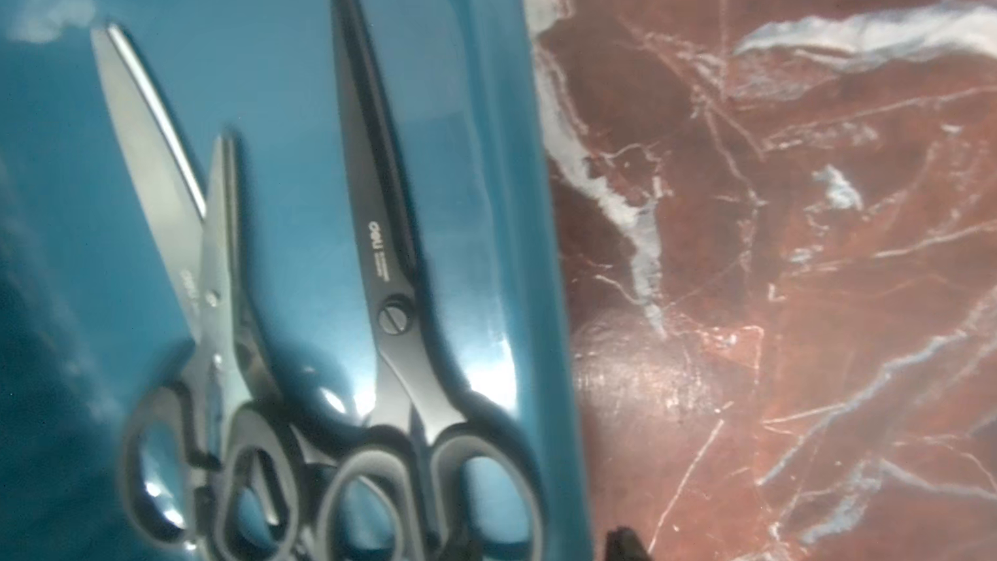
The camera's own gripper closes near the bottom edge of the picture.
- From the tips of the fingers, how far is it to the scissors at (242, 447)?
- 0.098 m
